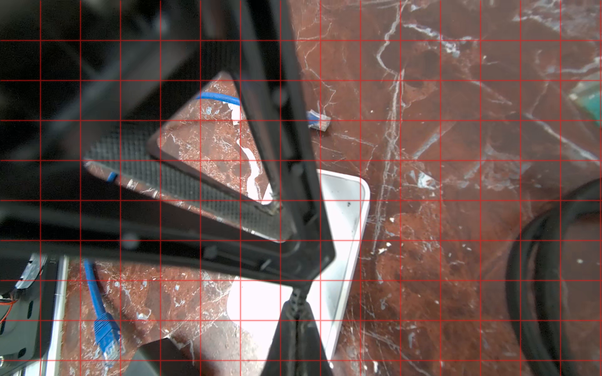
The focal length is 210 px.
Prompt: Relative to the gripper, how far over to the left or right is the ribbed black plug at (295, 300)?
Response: 0.002 m right

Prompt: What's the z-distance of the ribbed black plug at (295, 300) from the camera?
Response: 0.088 m

